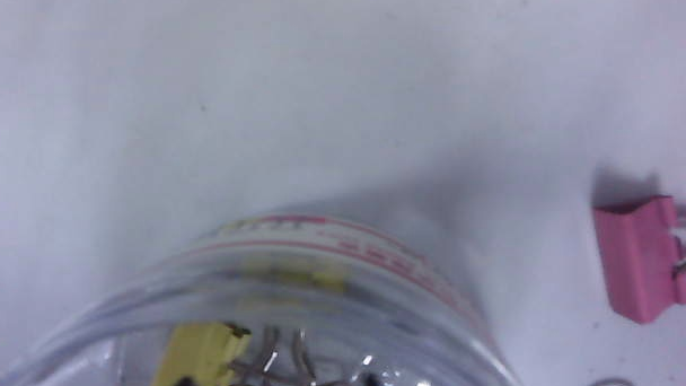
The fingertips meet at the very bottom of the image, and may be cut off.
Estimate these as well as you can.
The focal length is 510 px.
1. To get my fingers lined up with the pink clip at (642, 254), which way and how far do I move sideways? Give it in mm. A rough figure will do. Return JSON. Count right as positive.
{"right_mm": 76}
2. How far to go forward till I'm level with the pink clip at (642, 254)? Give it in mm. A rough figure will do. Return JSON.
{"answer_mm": 27}
